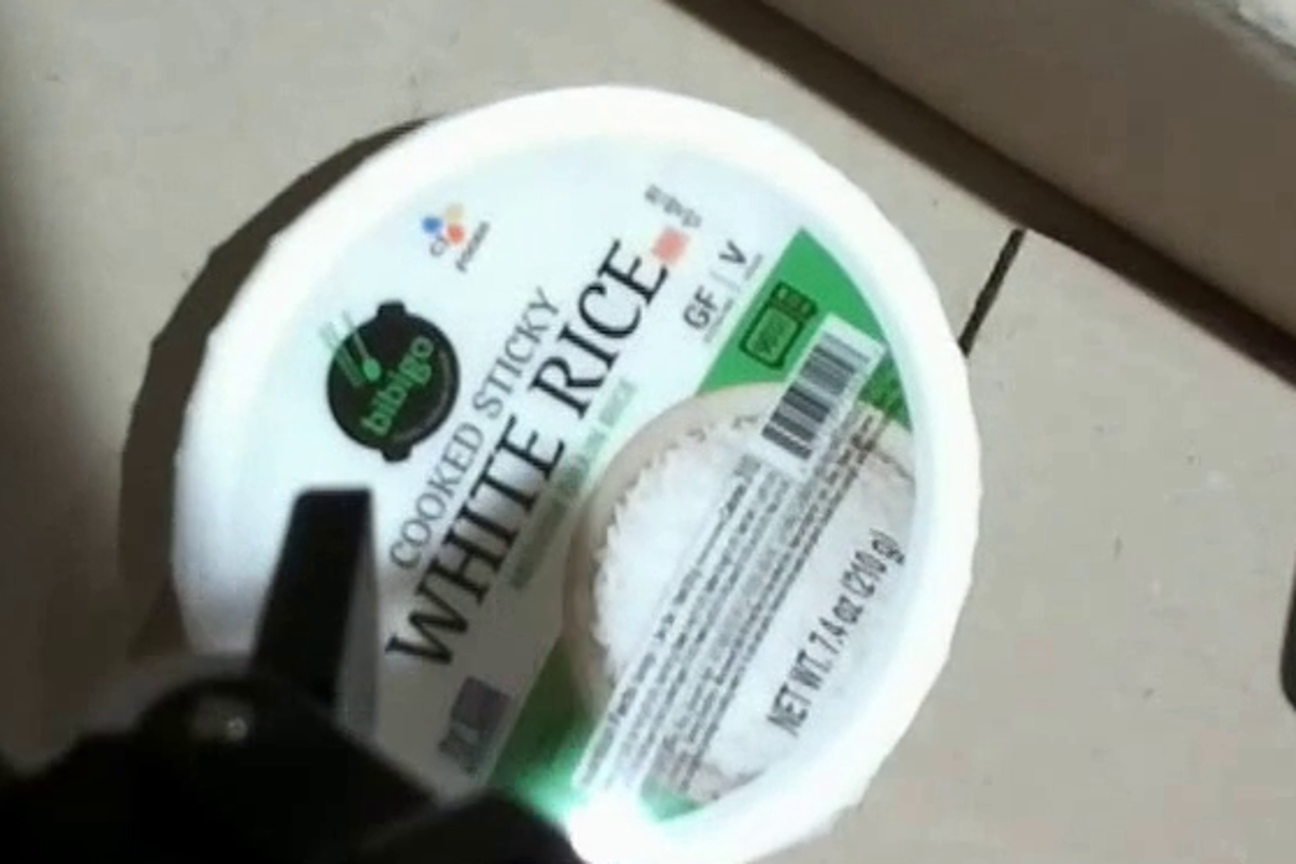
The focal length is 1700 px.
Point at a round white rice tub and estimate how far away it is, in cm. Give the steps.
Position in the image: (613, 455)
Edge pixels: (221, 249), (949, 642)
Size in the image = √((949 − 221)² + (642 − 249)²) = 827 px
True size ≈ 14.3 cm
Depth = focal length × true size ÷ size in the image = 1700 × 14.3 ÷ 827 = 29.4 cm
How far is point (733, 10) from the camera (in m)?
0.314
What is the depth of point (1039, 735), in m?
0.335
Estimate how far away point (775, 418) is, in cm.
29.1
